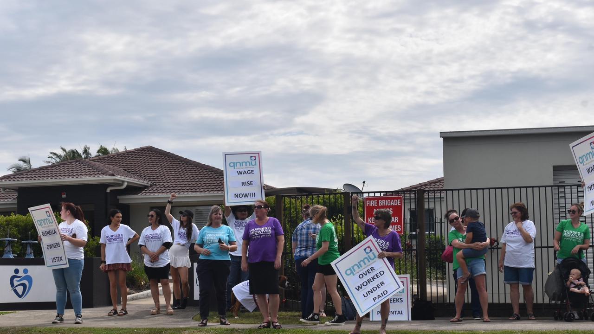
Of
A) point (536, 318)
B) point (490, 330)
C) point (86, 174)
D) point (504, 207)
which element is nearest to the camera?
point (490, 330)

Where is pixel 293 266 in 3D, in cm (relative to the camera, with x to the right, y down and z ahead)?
(-7, 186, 1219)

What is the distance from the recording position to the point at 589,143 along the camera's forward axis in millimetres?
9906

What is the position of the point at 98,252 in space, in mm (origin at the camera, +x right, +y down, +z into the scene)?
(-5530, 2381, 18078)

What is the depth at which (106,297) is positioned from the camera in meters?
13.7

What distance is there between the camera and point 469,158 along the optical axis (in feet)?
42.6

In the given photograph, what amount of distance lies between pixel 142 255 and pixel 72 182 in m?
4.47

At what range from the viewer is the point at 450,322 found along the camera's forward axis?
10.1 meters

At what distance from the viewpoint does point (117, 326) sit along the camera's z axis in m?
9.68

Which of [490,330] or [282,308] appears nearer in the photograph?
[490,330]

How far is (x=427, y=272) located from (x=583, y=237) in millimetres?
4430

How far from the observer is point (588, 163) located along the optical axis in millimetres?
9922

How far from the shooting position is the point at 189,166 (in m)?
26.8

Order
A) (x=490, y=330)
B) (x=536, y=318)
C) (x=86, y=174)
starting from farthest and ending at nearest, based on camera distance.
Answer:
(x=86, y=174) → (x=536, y=318) → (x=490, y=330)

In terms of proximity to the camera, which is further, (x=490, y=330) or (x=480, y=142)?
(x=480, y=142)

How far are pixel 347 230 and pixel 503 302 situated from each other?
3.19m

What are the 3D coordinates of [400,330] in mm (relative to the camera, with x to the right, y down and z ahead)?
(1438, 2262, 9016)

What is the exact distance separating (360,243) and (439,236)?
438 centimetres

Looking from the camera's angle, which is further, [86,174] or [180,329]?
[86,174]

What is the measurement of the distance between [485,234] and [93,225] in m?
16.8

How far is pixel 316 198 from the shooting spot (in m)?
12.0

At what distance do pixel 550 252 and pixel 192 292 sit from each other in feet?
22.3

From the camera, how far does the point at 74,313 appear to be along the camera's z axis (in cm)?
1135
